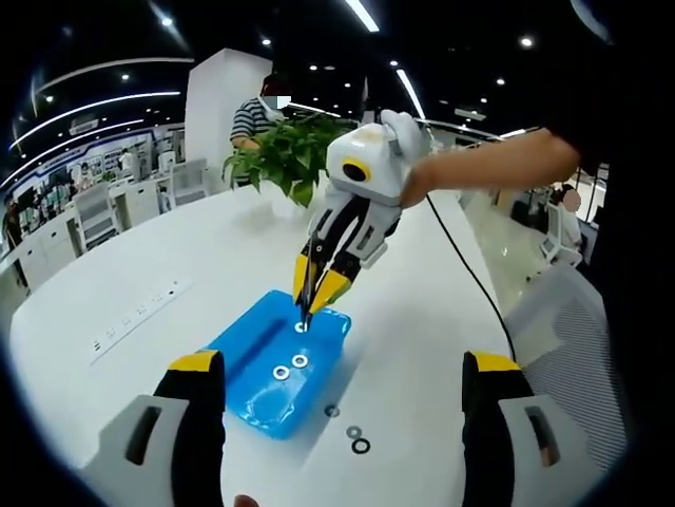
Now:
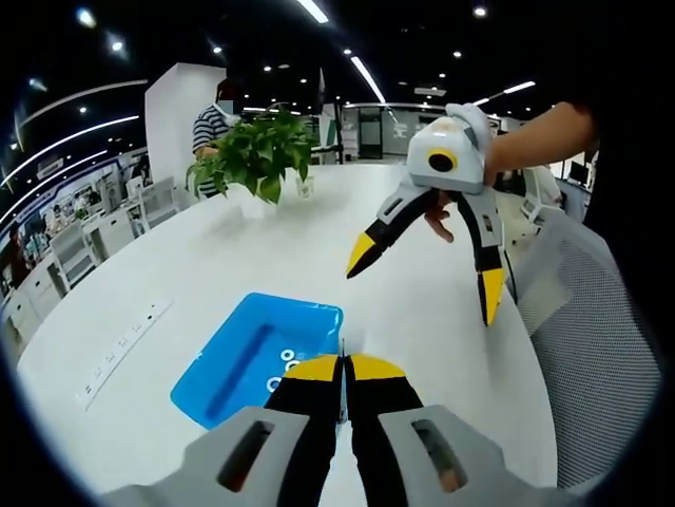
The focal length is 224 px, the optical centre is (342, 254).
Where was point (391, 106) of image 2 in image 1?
[430, 123]
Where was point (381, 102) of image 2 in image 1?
[421, 118]
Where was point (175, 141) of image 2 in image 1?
[213, 123]
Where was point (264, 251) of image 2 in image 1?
[288, 252]
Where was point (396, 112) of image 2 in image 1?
[433, 130]
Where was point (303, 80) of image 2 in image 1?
[347, 85]
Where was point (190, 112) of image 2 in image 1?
[232, 97]
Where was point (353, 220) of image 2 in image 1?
hidden
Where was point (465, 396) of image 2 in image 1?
[442, 414]
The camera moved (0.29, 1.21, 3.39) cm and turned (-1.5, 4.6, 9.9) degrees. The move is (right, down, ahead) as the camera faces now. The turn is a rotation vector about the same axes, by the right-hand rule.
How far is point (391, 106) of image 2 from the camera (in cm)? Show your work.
Same point in image 1: (430, 123)
Lens distortion: too large to triangulate
Depth ≈ 503.2 cm
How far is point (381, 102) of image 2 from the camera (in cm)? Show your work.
Same point in image 1: (421, 118)
Lens distortion: too large to triangulate
Depth ≈ 507.7 cm
